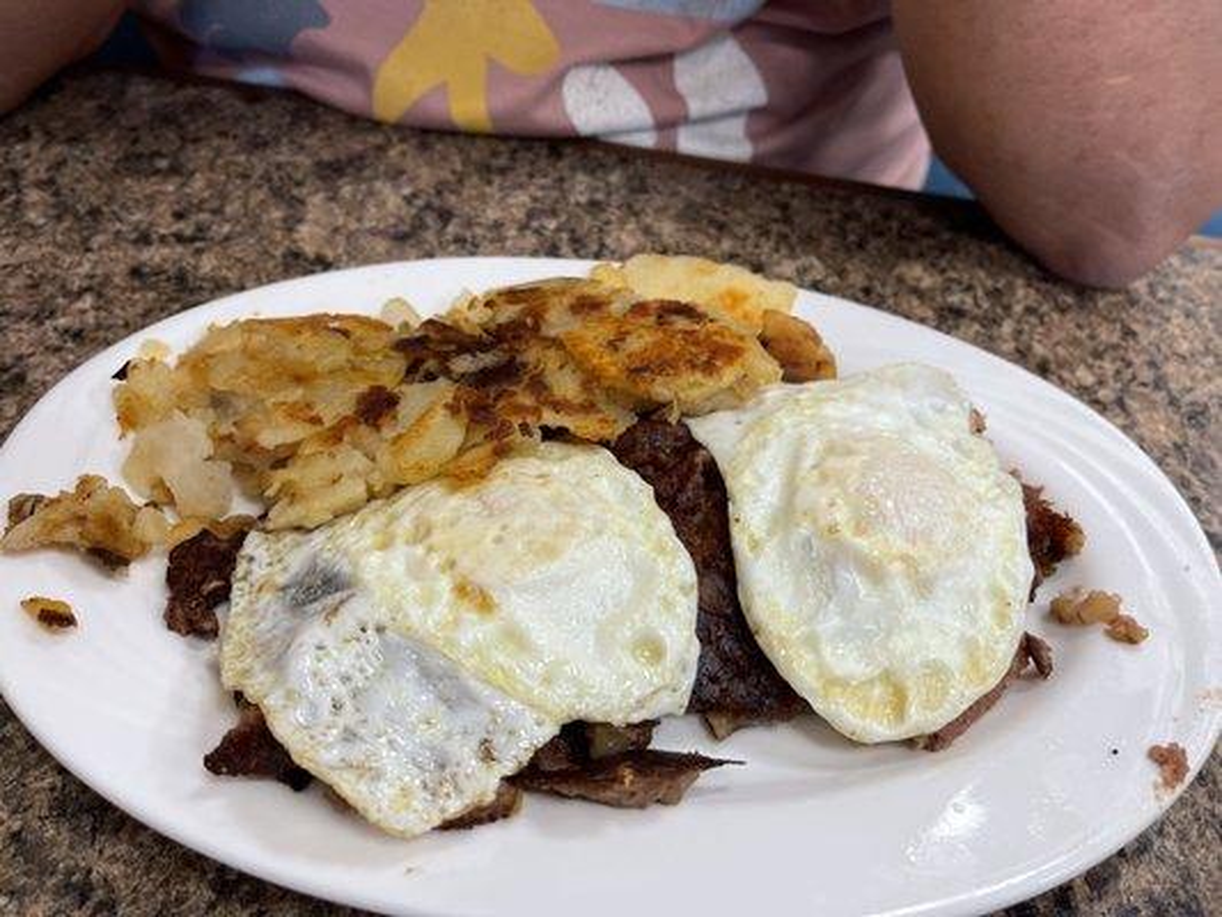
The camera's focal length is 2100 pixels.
From the image, estimate how long the fried egg seen at (464, 631) really is.
11.1 centimetres
Roughly how long would you say the home fried potato seen at (700, 285) is?
5.8 centimetres
What's the distance to the fried egg seen at (464, 631) from the camera position?
48.4 centimetres
Say the depth of the home fried potato seen at (700, 285).
61.3 centimetres
